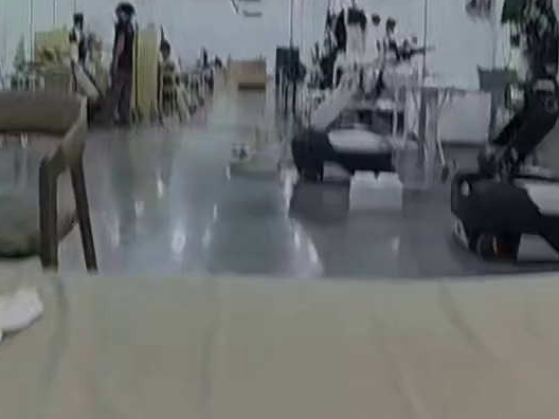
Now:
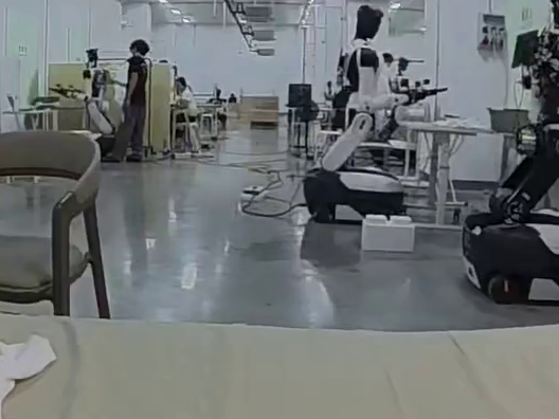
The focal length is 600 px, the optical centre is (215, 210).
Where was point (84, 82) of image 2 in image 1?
[70, 45]
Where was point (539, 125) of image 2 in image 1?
[527, 83]
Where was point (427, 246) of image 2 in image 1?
[415, 206]
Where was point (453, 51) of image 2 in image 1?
[441, 12]
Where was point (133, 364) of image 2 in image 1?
[122, 316]
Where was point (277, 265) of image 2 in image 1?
[266, 224]
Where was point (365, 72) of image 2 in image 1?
[353, 31]
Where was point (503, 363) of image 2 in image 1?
[493, 311]
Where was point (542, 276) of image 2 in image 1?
[531, 233]
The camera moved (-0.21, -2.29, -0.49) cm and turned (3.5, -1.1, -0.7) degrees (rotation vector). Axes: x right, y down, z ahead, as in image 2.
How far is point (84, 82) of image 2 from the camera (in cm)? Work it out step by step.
Match in image 1: (70, 45)
Lens distortion: too large to triangulate
Depth by eye ≈ 729.0 cm
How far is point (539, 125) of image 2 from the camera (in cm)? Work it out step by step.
Match in image 1: (527, 83)
Lens distortion: too large to triangulate
Depth by eye ≈ 255.9 cm
